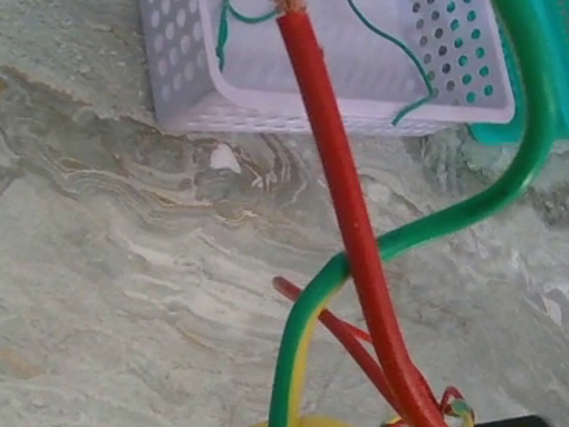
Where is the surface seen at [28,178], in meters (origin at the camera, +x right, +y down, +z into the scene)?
(-0.130, -0.018, 0.307)

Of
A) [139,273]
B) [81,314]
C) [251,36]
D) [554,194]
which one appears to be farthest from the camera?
[554,194]

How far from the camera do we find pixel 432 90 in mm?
485

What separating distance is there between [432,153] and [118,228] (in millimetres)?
280

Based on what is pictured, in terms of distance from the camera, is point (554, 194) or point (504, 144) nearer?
point (504, 144)

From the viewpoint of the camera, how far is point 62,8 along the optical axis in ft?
1.108

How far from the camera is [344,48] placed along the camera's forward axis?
462 millimetres

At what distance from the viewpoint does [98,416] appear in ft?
0.993

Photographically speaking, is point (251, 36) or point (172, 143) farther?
point (251, 36)

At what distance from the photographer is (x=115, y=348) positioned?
1.034 feet

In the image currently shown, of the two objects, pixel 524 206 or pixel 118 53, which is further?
pixel 524 206

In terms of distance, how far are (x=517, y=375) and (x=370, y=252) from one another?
0.494m

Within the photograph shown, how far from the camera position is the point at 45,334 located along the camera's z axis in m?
0.297

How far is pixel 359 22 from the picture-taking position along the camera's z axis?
47.7cm

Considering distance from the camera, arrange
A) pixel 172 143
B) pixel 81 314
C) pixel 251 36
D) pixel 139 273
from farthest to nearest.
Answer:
pixel 251 36
pixel 172 143
pixel 139 273
pixel 81 314

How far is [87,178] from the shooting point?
32.6cm

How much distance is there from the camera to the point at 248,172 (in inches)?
15.32

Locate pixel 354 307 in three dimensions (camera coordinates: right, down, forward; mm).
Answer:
(48, 65, 418)

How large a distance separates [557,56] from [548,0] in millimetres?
64

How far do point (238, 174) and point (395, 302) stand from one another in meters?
0.153

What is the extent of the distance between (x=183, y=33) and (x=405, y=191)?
23.2cm

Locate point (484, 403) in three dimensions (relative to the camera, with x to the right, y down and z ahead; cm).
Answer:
(15.9, 15.1, 47.7)

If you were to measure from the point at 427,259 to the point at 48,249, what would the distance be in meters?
0.285
